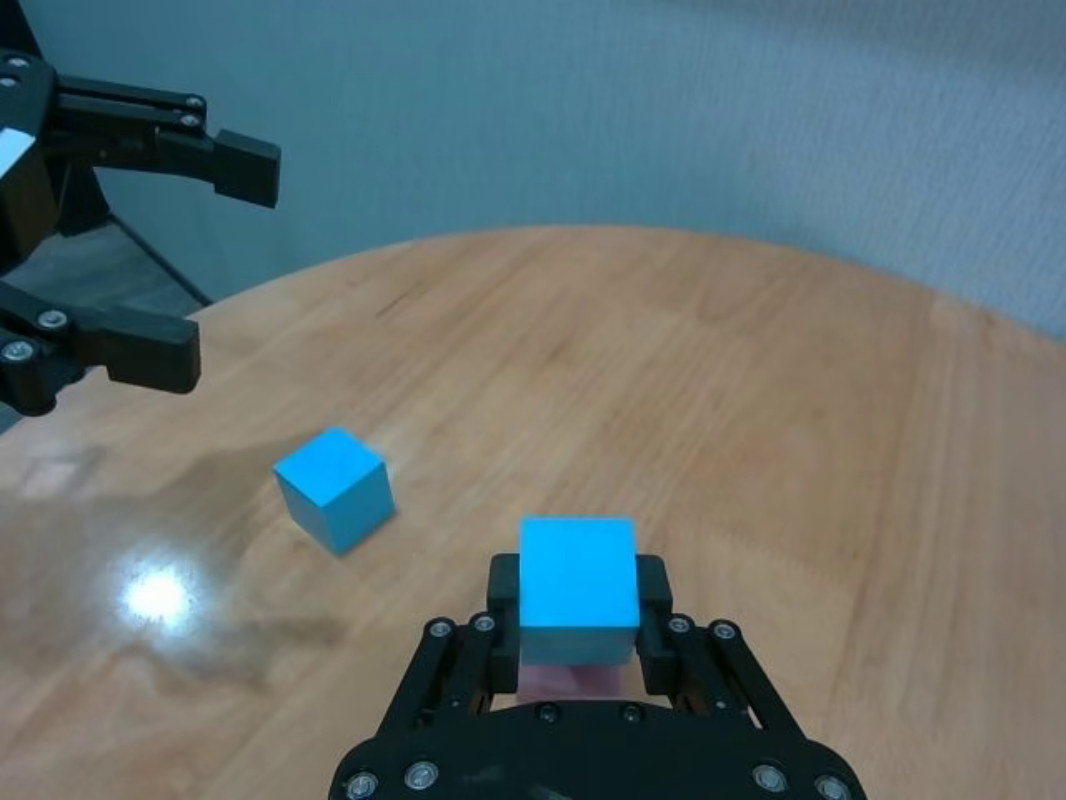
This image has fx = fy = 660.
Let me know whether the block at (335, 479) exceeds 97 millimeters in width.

nope

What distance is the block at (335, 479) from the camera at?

about 24.0 centimeters

